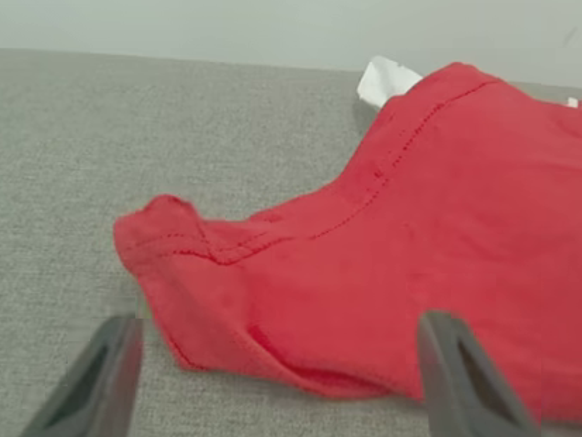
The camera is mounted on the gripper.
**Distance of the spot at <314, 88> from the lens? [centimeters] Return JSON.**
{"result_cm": 41.3}

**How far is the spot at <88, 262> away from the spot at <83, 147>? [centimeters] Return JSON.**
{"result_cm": 9.6}

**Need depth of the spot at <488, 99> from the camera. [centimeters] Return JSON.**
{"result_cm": 30.8}

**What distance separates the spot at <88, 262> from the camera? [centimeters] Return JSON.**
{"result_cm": 25.0}

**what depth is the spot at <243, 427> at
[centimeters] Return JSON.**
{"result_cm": 19.4}

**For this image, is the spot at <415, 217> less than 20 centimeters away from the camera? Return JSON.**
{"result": false}

